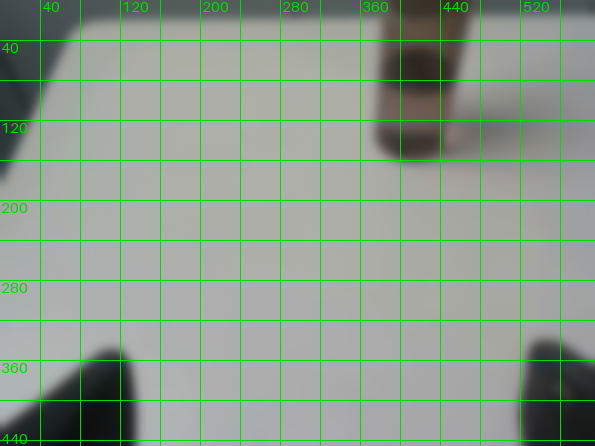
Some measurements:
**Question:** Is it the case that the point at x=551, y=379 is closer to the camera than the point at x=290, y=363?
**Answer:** yep

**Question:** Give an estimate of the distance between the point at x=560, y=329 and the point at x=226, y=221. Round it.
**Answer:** 24 cm

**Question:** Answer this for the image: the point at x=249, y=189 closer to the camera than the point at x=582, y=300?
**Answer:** nope

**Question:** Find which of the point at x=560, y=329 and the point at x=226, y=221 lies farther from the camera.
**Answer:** the point at x=226, y=221

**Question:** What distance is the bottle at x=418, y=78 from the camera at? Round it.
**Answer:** 43 cm

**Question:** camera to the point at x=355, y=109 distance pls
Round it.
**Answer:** 54 cm

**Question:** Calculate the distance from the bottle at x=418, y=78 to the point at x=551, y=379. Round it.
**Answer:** 36 cm

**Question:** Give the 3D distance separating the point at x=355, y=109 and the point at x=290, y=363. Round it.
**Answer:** 25 cm

